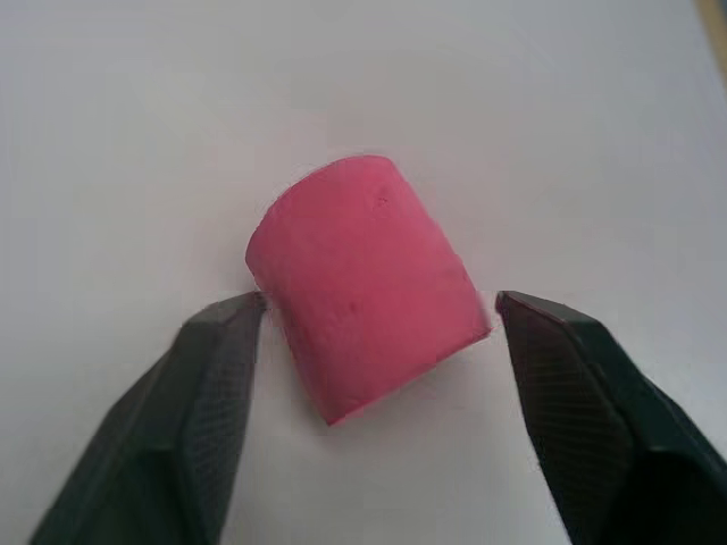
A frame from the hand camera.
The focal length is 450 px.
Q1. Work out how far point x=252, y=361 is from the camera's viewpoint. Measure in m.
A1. approx. 0.094 m

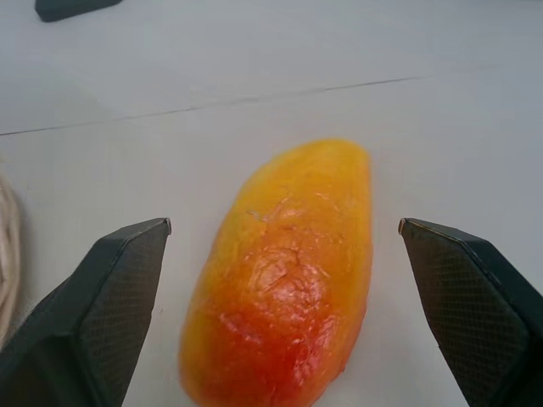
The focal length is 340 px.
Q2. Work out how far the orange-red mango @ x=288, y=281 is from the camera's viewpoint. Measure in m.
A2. approx. 0.093 m

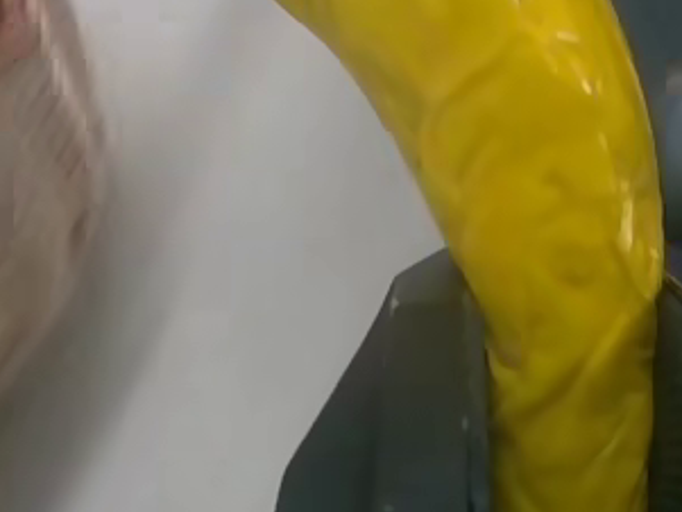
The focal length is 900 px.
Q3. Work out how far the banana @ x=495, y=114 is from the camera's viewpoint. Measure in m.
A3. approx. 0.075 m

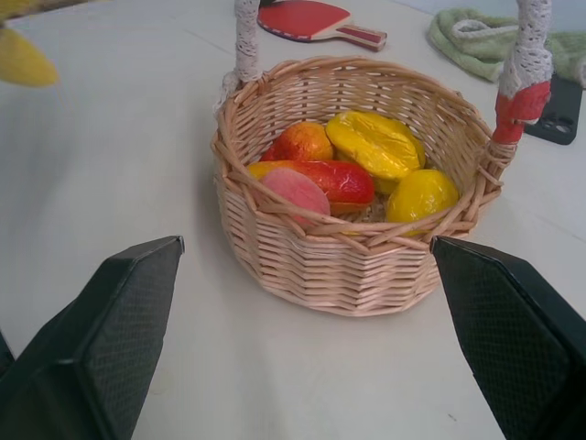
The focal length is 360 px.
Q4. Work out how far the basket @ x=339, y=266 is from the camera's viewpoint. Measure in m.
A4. approx. 0.222 m

